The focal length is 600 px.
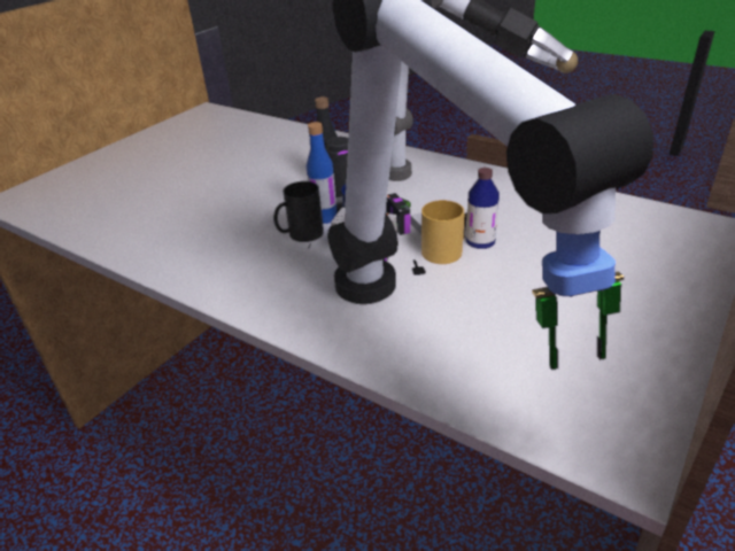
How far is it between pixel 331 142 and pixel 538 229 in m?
0.518

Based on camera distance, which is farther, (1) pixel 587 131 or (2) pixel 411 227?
(2) pixel 411 227

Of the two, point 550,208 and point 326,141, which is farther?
point 326,141

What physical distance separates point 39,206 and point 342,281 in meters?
0.915

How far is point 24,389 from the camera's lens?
2.257 meters

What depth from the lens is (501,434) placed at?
2.926 feet

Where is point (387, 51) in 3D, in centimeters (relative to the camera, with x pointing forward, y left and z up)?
(82.8, -2.8, 30.9)

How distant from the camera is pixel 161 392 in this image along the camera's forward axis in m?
2.210

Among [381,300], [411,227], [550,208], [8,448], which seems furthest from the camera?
[8,448]

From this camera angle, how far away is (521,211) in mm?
1408

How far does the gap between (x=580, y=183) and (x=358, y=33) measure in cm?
40.1

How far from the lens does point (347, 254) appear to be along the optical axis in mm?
1094

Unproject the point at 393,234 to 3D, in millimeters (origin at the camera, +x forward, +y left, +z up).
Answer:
(1115, -48, 76)

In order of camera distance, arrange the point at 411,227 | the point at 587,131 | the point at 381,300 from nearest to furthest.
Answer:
1. the point at 587,131
2. the point at 381,300
3. the point at 411,227

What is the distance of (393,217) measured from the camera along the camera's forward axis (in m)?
1.267

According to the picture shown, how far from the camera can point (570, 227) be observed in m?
0.597

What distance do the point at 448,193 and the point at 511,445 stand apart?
30.34 inches

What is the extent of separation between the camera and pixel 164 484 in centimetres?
188.5

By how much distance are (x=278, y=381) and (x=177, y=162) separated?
2.937 ft

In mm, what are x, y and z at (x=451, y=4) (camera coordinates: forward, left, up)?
(1155, -162, 521)

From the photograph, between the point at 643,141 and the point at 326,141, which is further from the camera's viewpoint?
the point at 326,141

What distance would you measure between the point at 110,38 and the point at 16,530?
1480mm

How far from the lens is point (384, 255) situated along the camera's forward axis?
112.8 centimetres
